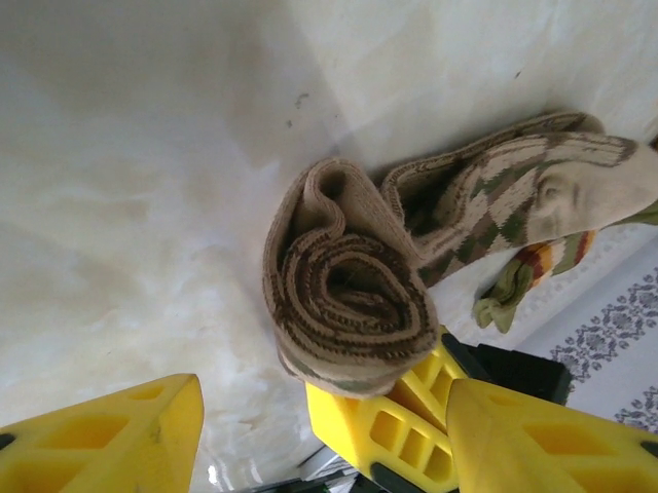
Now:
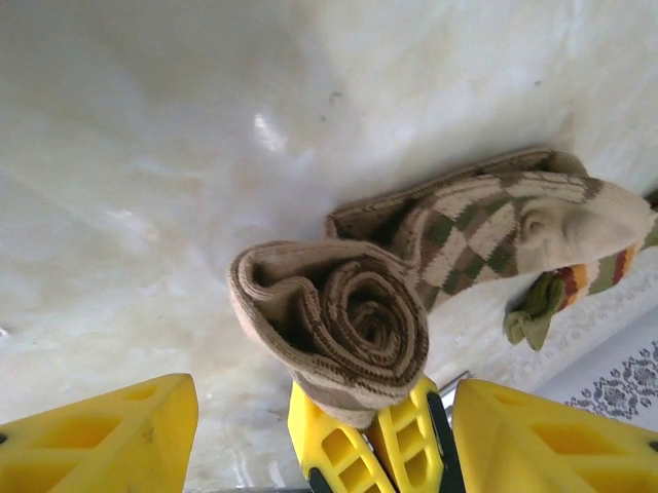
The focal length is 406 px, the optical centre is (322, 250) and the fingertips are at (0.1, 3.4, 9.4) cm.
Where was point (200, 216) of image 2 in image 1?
[149, 242]
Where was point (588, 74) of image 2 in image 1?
[568, 62]
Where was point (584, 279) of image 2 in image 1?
[549, 263]
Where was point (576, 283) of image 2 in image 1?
[542, 268]
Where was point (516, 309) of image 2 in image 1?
[485, 296]
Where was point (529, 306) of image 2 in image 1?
[498, 293]
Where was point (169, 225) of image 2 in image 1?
[111, 256]
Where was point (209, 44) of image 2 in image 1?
[143, 43]
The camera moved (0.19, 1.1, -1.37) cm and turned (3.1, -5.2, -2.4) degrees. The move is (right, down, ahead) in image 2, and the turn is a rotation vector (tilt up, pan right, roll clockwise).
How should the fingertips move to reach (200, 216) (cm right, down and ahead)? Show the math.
Same point in image 1: (149, 242)
Lens distortion: small
With the camera's turn undone = (149, 242) rotated by (-3.1, 5.2, 2.4) degrees = (191, 258)
Shift in y = 258 - 216 = 42 px
Pixels from centre = 258 - 250 = 8 px
Depth = (focal length * move down - pixels from centre * move ahead) / shift = (406 * 1.1 - 8 * (-1.37)) / 42 = (446.6 - (-10.96)) / 42 = 457.56 / 42 = 10.9 cm
Right of the camera = (x - centre x) * depth / focal length = (200 - 322) * 10.9 / 406 = -3.3 cm
Down from the camera = (y - centre y) * depth / focal length = (216 - 250) * 10.9 / 406 = -0.9 cm
Offset = (right, down, depth) - fingertips = (-3.3, -0.9, 10.9) - (0.1, 3.4, 9.4) = (-3.4, -4.3, 1.5) cm
Would the fingertips close on that exact spot? no
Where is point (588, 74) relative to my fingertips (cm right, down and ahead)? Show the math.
Same point in image 1: (568, 62)
Lens distortion: small
With the camera's turn undone = (568, 62) rotated by (-3.1, 5.2, 2.4) degrees = (623, 89)
Shift in x = 623 - 588 = 35 px
Pixels from centre = 623 - 322 = 301 px
Depth = (focal length * move right - pixels from centre * move ahead) / shift = (406 * 0.19 - 301 * (-1.37)) / 35 = (77.14 - (-412.37)) / 35 = 489.51 / 35 = 14.0 cm
Right of the camera: about 9.3 cm
Down from the camera: about -6.2 cm
Offset = (right, down, depth) - fingertips = (9.3, -6.2, 14.0) - (0.1, 3.4, 9.4) = (9.2, -9.6, 4.6) cm
Would the fingertips close on that exact spot? no
